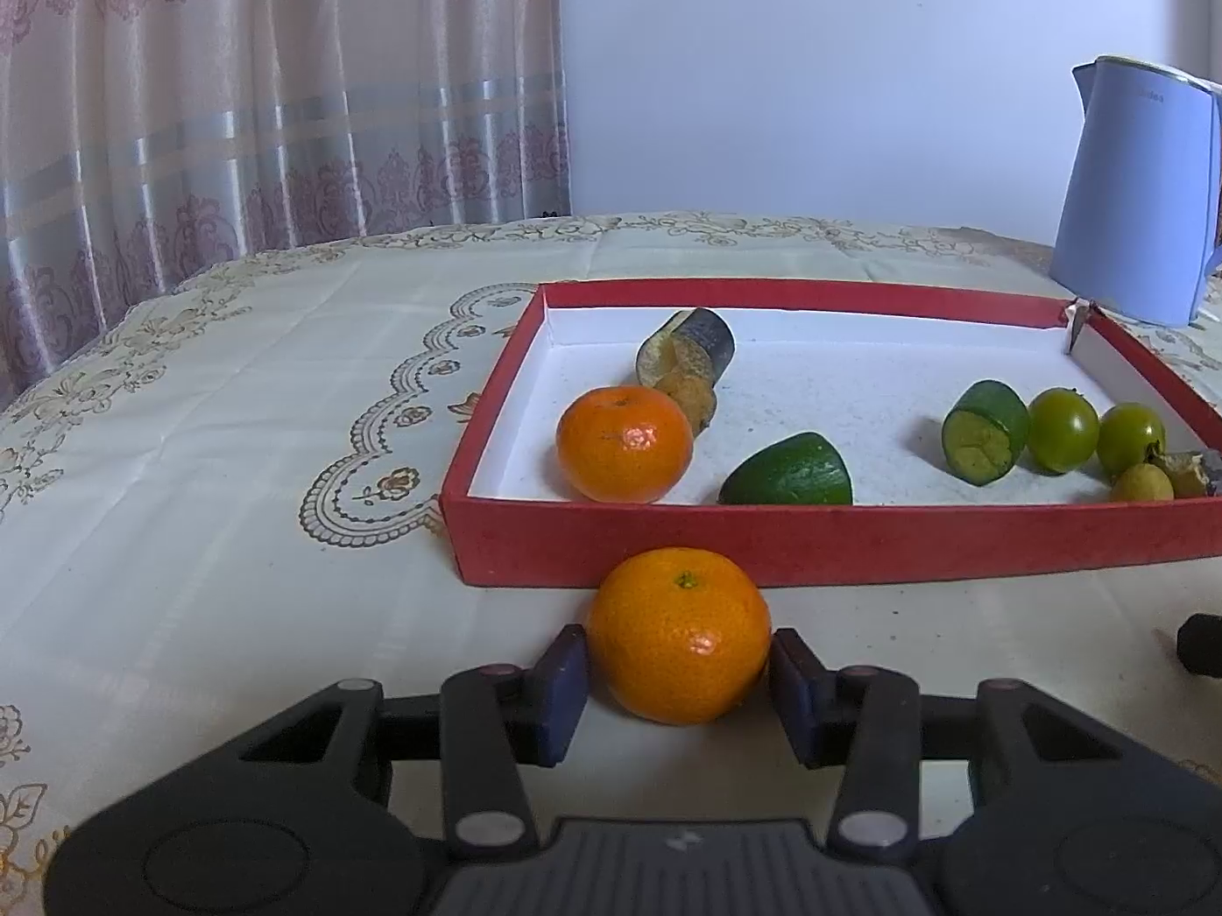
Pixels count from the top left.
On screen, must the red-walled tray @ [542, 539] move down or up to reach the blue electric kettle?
Up.
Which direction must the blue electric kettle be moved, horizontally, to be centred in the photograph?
Left.
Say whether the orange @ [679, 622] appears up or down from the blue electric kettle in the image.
Down.
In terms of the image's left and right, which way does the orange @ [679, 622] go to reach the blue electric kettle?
Right.
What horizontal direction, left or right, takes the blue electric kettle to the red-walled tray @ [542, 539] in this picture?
Left.
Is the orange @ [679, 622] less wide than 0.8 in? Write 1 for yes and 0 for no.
0
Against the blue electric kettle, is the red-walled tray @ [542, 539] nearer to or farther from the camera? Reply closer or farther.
Closer.
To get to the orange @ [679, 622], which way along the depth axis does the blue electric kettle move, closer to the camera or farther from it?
Closer.
